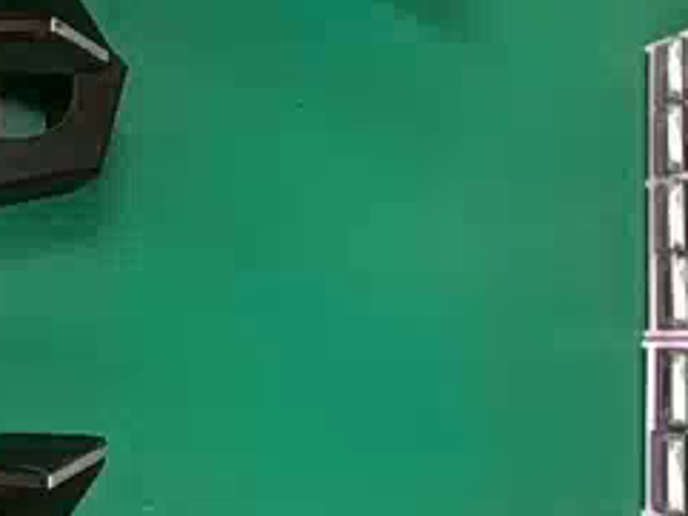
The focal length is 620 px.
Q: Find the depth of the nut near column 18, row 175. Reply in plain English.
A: About 24.1 centimeters from the camera.
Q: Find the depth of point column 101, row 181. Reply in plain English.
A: About 30.8 centimeters from the camera.
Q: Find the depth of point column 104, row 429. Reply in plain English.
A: About 29.7 centimeters from the camera.
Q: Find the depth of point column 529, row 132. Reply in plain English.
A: About 51.9 centimeters from the camera.
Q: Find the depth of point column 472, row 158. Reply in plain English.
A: About 47.2 centimeters from the camera.
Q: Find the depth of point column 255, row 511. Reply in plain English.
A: About 33.6 centimeters from the camera.
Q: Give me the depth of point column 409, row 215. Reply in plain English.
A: It's about 42.6 centimeters away.
